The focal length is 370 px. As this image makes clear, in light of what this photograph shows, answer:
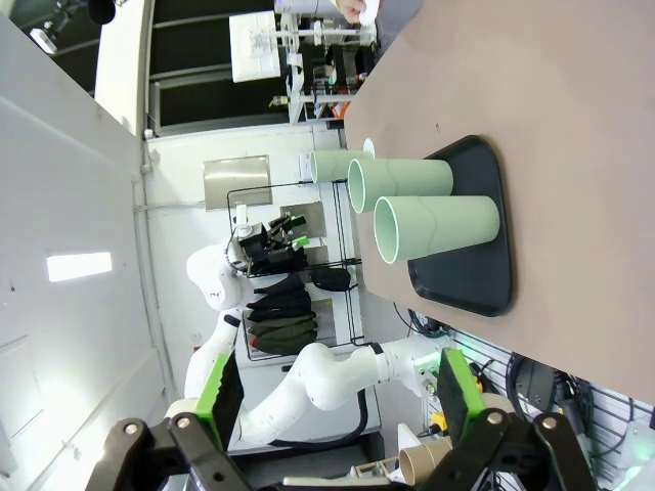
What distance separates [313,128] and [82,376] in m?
3.565

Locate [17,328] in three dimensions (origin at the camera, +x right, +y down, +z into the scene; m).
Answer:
(-1.572, 0.351, 1.382)

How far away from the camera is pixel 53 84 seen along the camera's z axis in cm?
171.5

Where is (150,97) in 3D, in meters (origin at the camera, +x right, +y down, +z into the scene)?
(-2.138, -1.939, 3.821)

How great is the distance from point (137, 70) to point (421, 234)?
426.9 cm

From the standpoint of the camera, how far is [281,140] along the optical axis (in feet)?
13.842

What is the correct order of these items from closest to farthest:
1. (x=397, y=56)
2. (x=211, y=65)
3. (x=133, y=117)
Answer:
(x=397, y=56) < (x=133, y=117) < (x=211, y=65)

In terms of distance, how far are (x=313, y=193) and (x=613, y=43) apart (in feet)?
13.649

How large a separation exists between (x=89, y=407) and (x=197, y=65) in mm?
3831

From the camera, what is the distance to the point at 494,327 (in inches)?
20.21

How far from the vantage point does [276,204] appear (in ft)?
13.925

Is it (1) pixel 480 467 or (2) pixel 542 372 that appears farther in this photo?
(2) pixel 542 372

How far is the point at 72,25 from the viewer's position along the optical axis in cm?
310.4

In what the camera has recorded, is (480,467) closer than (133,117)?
Yes

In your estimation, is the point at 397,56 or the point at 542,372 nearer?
the point at 542,372

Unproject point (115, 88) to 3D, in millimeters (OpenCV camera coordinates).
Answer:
(-2387, -1905, 3362)

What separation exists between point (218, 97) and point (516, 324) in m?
4.428

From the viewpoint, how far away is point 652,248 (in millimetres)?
242

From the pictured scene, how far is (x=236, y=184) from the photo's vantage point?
412.4 cm

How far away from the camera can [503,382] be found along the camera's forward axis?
2.359 ft

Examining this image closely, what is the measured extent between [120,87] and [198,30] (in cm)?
124.9

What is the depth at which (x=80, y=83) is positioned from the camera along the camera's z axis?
3.275 metres

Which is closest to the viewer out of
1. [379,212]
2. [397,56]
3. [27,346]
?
[379,212]
